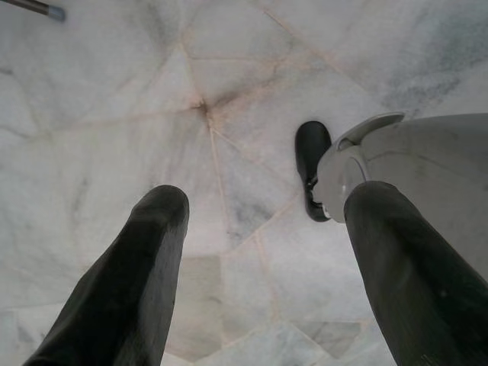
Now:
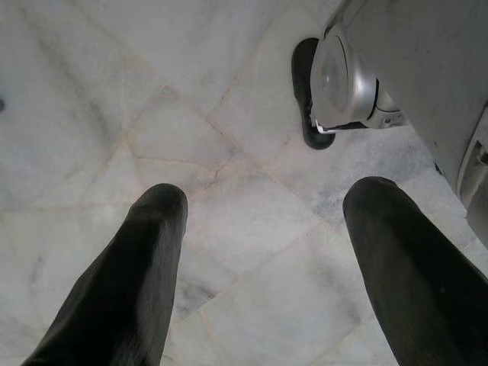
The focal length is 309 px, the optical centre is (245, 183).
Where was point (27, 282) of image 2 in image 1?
[70, 212]
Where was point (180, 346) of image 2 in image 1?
[231, 285]
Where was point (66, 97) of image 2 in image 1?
[125, 1]
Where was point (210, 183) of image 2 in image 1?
[268, 80]
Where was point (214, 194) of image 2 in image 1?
[272, 93]
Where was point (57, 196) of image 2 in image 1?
[108, 108]
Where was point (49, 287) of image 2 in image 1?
[91, 216]
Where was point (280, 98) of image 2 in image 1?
out of view
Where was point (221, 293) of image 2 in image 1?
[279, 212]
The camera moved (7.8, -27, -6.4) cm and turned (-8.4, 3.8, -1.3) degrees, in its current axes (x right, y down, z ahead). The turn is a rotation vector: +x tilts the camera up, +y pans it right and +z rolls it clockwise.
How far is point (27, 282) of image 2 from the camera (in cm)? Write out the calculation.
In image 1: (70, 212)
Lens distortion: small
With the camera's turn undone = (70, 212) rotated by (8.4, -3.8, 1.3) degrees = (42, 162)
Shift in y = 162 - 282 = -120 px
Pixels from centre = 162 - 183 = -21 px
Depth = (focal length × move down - pixels from centre × move ahead) / shift = (309 × (-27) - (-21) × (-6.4)) / (-120) = (-8343 - 134.4) / (-120) = -8477.4 / (-120) = 70.6 cm
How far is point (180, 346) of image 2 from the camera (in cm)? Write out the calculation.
In image 1: (231, 285)
Lens distortion: small
With the camera's turn undone = (231, 285) rotated by (8.4, -3.8, 1.3) degrees = (209, 237)
Shift in y = 237 - 346 = -109 px
Pixels from centre = 237 - 183 = 54 px
Depth = (focal length × move down - pixels from centre × move ahead) / shift = (309 × (-27) - 54 × (-6.4)) / (-109) = (-8343 - (-345.6)) / (-109) = -7997.4 / (-109) = 73.4 cm
